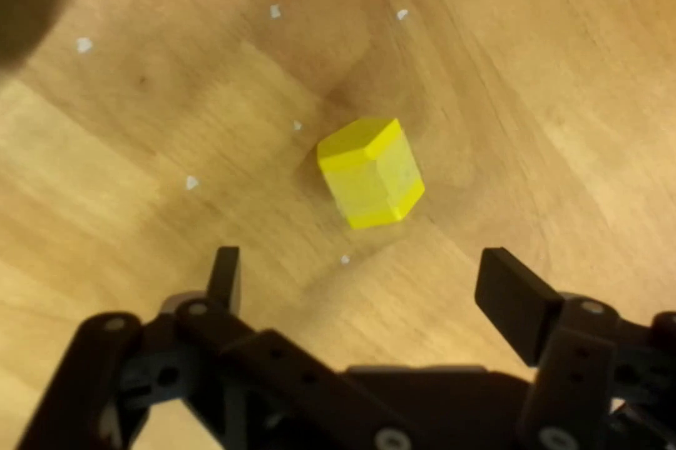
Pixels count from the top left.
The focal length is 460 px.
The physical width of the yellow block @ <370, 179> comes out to 4 cm.
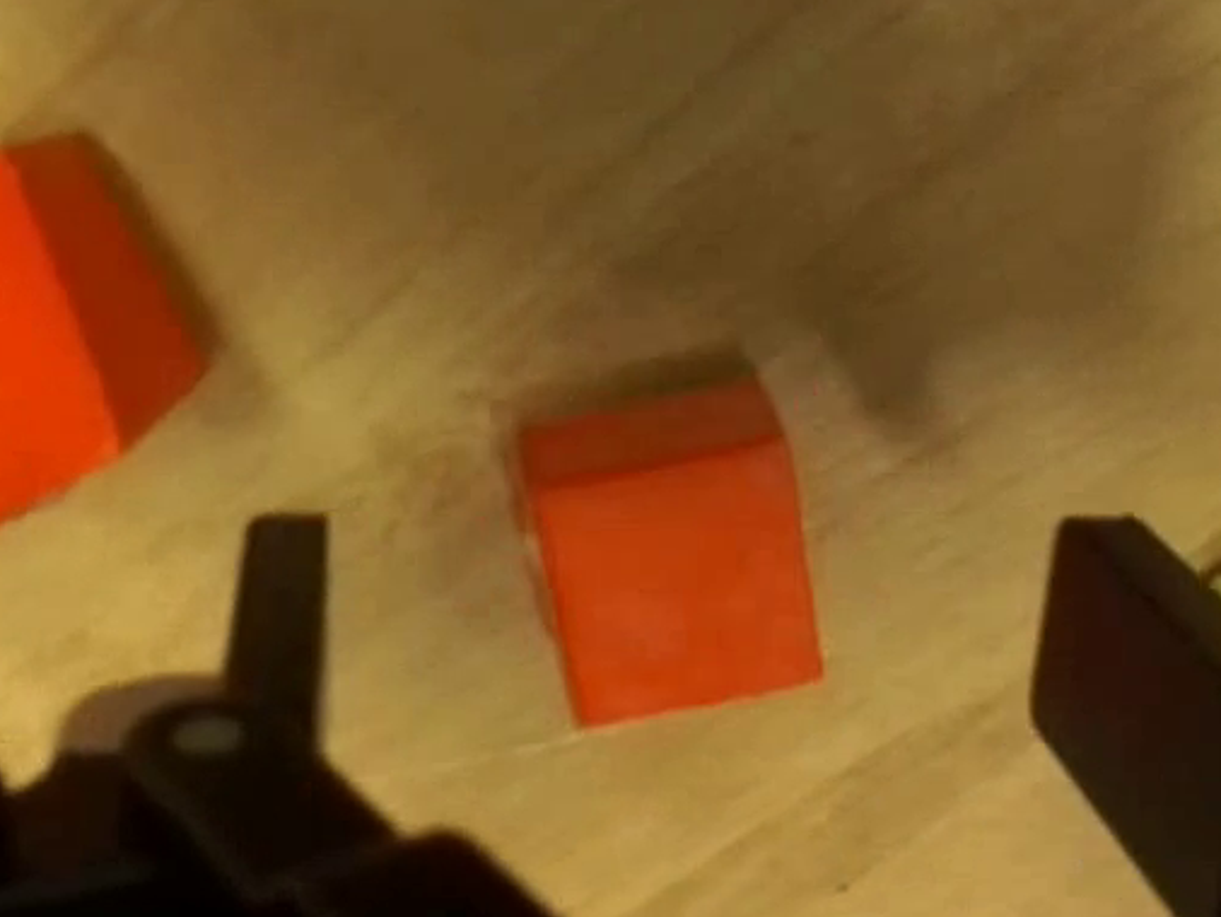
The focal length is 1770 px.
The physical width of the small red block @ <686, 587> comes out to 3 cm.
